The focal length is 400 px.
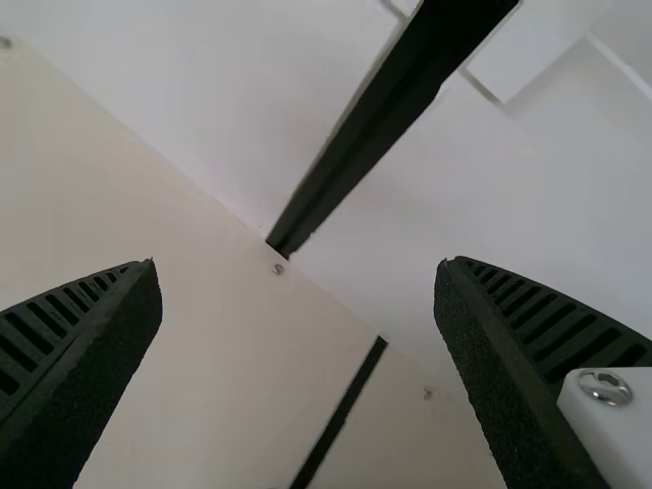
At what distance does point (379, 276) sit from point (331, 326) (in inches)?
4.68

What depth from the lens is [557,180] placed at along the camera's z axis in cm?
24.4

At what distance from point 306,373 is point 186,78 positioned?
0.345 m

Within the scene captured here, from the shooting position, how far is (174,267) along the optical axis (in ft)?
1.534

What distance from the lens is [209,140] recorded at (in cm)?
42.5

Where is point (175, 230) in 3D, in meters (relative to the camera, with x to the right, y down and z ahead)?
(-0.182, -0.016, 0.483)

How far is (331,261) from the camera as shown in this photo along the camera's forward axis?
0.463 metres

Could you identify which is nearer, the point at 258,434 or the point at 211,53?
the point at 211,53

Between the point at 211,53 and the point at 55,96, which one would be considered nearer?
the point at 211,53

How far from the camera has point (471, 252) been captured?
0.329 metres

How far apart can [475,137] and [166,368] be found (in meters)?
0.377

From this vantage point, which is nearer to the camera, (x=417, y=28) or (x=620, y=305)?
(x=417, y=28)

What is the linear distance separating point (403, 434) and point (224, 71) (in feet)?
1.492

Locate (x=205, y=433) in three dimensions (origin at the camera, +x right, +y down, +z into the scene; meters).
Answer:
(-0.128, 0.200, 0.420)

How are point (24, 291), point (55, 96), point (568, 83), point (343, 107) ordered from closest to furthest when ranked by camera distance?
point (568, 83) → point (343, 107) → point (24, 291) → point (55, 96)

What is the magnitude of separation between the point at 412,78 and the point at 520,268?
16.9cm

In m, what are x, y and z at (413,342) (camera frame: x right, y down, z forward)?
(0.106, 0.122, 0.494)

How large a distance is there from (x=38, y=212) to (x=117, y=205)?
79 mm

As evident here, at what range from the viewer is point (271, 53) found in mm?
299

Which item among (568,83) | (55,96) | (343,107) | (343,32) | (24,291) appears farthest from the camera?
(55,96)

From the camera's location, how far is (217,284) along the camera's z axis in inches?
18.84

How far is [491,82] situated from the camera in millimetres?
223

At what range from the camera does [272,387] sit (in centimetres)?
46.0
